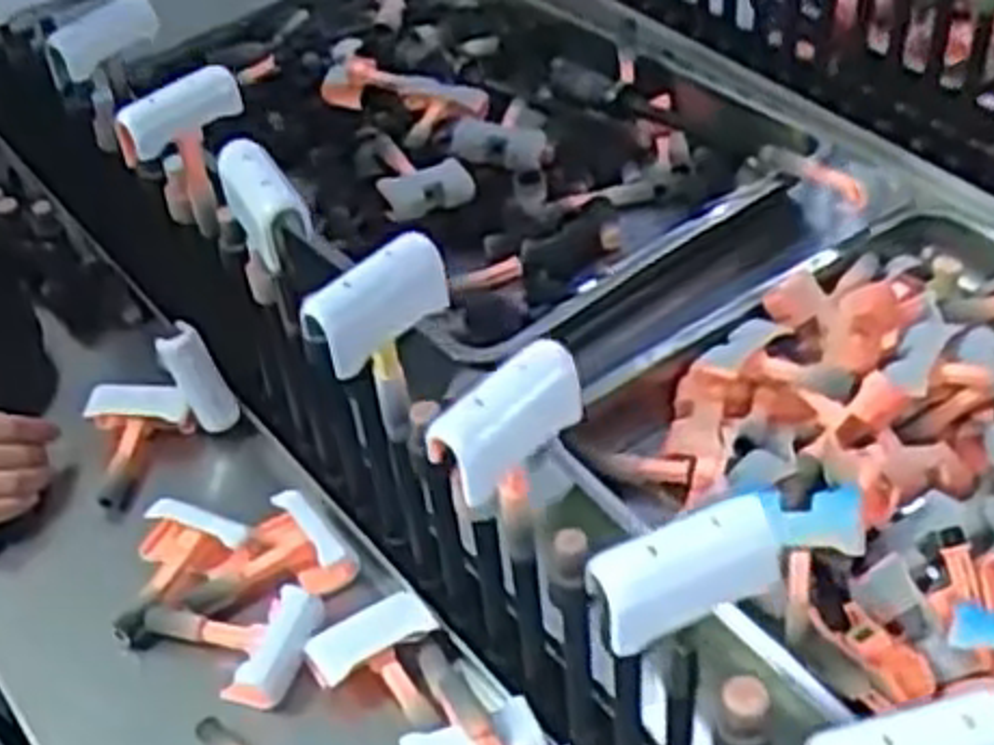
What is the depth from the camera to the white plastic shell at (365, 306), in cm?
65.8
